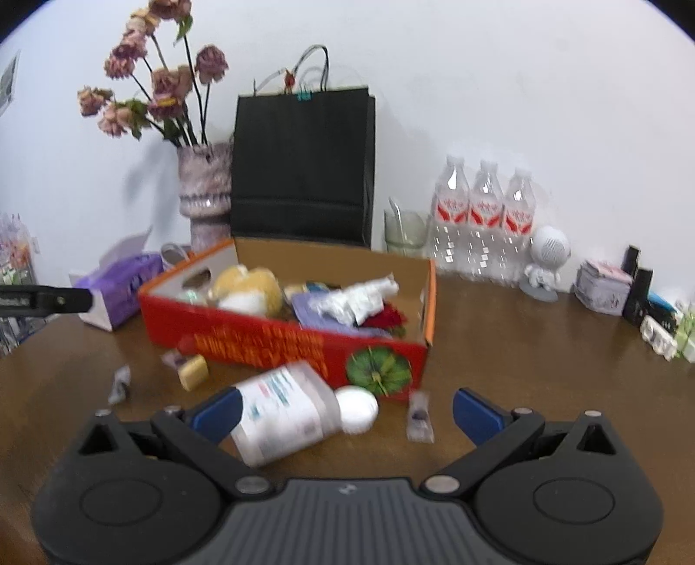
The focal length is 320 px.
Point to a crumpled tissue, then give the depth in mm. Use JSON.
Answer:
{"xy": [360, 296], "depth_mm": 369}

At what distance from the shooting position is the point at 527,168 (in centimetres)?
50.0

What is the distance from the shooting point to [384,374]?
11.06 inches

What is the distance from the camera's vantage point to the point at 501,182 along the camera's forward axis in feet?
1.721

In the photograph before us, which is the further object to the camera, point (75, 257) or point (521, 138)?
point (75, 257)

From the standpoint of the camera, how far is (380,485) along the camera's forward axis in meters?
0.056

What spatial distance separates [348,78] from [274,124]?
17.8cm

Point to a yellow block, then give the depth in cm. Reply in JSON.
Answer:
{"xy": [193, 371], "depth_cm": 29.5}

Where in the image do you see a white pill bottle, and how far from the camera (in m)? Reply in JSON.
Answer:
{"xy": [295, 409], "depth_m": 0.229}

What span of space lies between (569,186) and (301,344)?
0.583 m

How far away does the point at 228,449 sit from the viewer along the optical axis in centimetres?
23.6

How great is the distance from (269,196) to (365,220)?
6.94 inches

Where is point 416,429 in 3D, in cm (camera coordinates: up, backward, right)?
(-10.0, -26.4, 5.8)

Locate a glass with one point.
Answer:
[403, 230]

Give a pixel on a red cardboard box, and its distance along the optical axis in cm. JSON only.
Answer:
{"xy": [278, 343], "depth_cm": 29.3}

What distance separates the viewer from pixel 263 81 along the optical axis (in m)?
0.533

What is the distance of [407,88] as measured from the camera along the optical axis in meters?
0.489

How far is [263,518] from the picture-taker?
46 mm

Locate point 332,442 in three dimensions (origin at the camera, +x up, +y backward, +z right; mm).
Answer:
(-107, -254, -14)

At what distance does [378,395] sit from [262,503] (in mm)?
254

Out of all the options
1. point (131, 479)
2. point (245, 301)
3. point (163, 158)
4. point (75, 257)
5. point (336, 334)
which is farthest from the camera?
point (75, 257)

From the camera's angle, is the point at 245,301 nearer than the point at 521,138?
Yes
